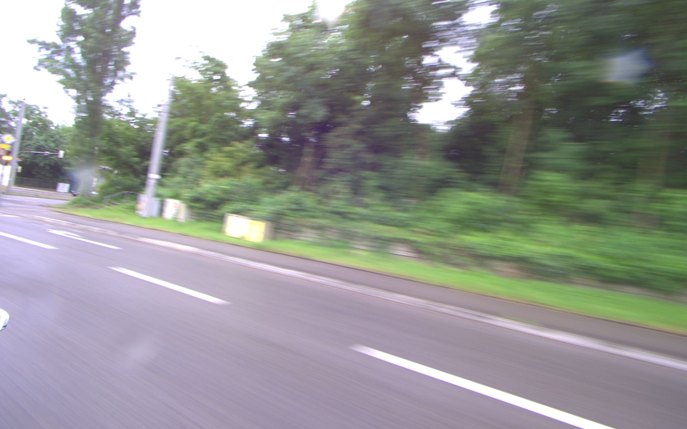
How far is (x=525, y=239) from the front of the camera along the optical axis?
36.5 feet

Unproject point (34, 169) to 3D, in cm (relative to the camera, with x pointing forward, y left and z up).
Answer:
(6569, 5656, 796)

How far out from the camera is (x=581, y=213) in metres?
11.8

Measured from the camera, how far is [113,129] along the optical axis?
96.7ft

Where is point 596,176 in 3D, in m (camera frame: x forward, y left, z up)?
(13.94, -9.84, 1.41)

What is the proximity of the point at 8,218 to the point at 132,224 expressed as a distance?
4.95 metres

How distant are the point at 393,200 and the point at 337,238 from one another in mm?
3627

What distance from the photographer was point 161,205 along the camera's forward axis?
21.6 meters

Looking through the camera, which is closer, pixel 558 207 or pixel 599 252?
pixel 599 252

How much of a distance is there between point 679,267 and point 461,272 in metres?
5.13

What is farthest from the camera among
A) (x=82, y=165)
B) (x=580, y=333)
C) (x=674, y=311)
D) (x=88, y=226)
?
(x=82, y=165)

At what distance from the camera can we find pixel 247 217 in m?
17.0

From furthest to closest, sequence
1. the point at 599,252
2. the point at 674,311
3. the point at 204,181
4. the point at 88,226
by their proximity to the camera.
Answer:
1. the point at 204,181
2. the point at 88,226
3. the point at 599,252
4. the point at 674,311

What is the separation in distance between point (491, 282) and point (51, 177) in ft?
248

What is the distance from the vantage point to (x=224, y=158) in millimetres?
23728

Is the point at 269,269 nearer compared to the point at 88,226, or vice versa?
the point at 269,269

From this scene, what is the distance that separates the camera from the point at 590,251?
9.66 meters

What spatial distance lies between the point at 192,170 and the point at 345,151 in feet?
39.2

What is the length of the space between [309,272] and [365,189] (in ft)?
25.3

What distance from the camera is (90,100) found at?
28.1m

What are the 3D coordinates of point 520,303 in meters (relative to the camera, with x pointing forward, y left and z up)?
(8.67, -4.34, -2.10)

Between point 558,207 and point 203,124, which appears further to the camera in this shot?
point 203,124

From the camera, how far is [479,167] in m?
19.3
